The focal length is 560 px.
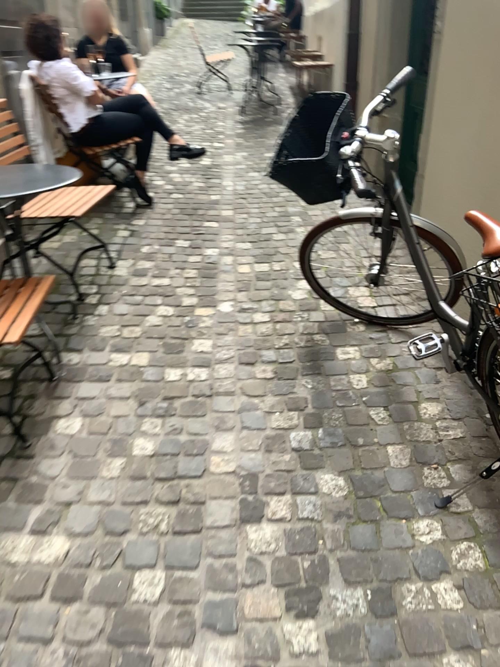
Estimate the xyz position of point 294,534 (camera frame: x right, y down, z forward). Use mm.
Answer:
(138, 634, 1702)

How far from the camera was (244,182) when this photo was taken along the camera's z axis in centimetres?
447

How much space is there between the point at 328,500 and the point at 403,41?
3.11m

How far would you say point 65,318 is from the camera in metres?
2.71

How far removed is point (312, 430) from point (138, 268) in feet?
5.17

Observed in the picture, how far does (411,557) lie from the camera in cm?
161

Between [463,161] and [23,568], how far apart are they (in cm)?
226

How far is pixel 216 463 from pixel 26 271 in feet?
3.39

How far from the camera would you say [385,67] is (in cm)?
382

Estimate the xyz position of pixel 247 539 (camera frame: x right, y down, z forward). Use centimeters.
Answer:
(0, 64, 169)

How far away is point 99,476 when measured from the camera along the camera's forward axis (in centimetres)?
189

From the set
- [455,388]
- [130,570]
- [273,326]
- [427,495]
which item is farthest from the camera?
[273,326]

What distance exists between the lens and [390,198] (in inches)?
78.9

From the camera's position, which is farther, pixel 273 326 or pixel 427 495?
pixel 273 326

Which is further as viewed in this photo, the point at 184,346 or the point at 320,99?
the point at 184,346

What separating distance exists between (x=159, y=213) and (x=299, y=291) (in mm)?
1439

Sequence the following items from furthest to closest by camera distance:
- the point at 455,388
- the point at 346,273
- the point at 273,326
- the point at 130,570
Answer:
1. the point at 346,273
2. the point at 273,326
3. the point at 455,388
4. the point at 130,570

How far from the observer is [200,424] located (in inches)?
83.4

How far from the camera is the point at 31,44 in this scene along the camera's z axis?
3.56m

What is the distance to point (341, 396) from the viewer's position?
224cm

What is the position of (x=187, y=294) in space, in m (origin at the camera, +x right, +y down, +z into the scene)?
(-0.32, -0.17, 2.95)

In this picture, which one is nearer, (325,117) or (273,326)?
(325,117)

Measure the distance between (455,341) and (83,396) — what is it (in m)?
1.43
